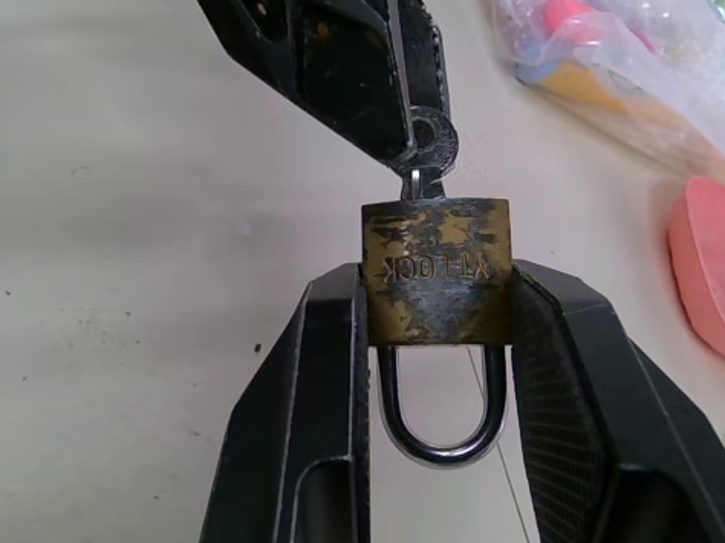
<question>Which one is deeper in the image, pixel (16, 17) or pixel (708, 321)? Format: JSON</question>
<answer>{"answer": "pixel (708, 321)"}</answer>
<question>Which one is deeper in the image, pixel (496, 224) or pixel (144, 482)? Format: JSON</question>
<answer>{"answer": "pixel (144, 482)"}</answer>
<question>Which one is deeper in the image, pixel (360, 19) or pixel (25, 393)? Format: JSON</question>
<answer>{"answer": "pixel (25, 393)"}</answer>
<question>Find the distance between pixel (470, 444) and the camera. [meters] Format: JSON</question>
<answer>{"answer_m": 0.104}</answer>
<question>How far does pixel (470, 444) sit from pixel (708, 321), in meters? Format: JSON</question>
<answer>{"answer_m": 0.366}</answer>
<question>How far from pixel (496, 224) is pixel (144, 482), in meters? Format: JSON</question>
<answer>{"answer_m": 0.132}</answer>
